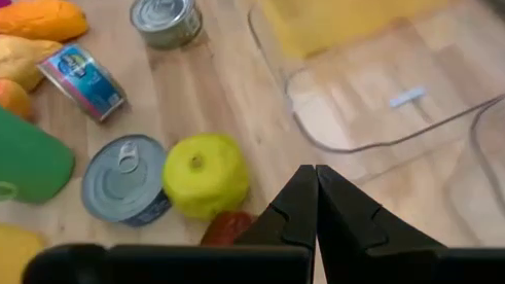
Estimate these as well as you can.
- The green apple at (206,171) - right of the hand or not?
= no
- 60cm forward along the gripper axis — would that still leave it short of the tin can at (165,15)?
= no
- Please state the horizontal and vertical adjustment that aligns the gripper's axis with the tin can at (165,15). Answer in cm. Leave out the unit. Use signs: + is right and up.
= -15.7, 3.3
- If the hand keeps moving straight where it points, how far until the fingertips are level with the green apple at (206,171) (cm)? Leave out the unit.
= 14.3
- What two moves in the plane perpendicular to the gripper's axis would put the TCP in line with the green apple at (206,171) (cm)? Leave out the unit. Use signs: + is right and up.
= -7.3, -7.7
